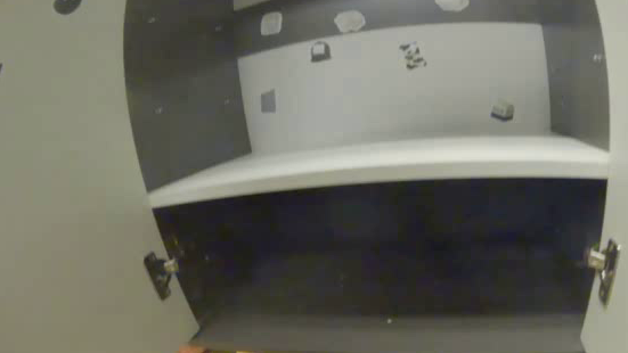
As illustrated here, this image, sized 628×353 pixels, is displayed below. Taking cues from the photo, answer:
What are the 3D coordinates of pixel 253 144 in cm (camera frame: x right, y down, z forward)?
(-11.2, -7.1, 67.1)

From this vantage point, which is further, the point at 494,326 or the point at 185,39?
the point at 185,39

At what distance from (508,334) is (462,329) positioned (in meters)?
0.05

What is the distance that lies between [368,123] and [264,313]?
14.28 inches

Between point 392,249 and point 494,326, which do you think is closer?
point 494,326

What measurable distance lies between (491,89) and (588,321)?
406mm

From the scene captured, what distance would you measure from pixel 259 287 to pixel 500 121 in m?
0.46

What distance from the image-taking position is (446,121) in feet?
1.77

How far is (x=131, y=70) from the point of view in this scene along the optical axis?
16.30 inches

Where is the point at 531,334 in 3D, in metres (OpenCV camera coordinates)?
(0.217, 0.171, 0.284)

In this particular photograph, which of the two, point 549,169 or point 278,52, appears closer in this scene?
point 549,169

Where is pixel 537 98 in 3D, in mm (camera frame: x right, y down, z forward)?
(325, -161, 483)

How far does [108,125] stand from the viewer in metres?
0.37

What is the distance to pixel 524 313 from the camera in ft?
1.06

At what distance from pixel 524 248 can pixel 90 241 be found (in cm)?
58.3

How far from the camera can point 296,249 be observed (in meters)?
0.64

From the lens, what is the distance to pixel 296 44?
0.60 m

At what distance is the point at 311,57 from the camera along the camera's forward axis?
23.51 inches

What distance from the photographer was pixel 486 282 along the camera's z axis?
409mm

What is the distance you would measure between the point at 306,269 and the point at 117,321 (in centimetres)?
30.9

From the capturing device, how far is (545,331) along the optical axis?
28.3 centimetres

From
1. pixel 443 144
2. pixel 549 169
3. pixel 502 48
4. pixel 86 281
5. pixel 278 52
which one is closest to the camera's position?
pixel 549 169

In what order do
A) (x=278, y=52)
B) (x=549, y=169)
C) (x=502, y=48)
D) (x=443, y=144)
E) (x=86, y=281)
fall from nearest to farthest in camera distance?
(x=549, y=169) < (x=86, y=281) < (x=443, y=144) < (x=502, y=48) < (x=278, y=52)
